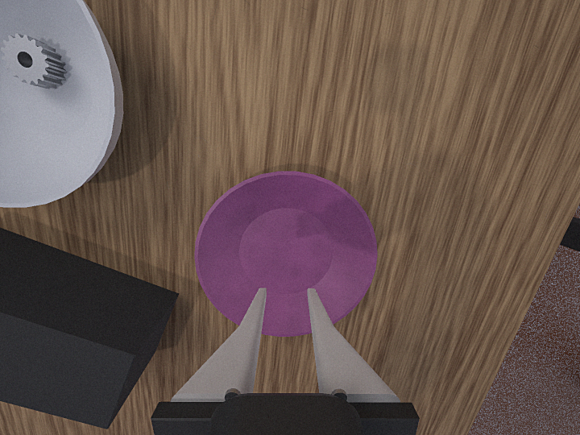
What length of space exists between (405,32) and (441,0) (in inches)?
1.28

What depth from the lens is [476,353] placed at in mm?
282

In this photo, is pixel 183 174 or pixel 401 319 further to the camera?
pixel 401 319

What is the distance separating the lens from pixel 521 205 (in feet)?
0.751

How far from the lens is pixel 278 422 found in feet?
0.207

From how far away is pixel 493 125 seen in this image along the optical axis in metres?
0.206

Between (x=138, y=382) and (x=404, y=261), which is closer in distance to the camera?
(x=404, y=261)

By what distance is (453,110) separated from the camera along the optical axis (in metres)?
0.202

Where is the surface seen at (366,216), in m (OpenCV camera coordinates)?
(0.065, -0.001, 0.202)

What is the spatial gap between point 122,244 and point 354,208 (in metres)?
0.221

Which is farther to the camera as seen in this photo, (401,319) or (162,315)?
(401,319)

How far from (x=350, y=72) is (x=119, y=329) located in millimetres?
275

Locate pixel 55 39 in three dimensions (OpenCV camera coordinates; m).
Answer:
(-0.173, -0.132, 0.174)

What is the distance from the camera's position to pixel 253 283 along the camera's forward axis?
0.786 ft

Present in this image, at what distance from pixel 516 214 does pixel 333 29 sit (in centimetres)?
24.3

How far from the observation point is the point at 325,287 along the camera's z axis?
0.240 m

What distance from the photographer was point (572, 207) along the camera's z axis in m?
0.231
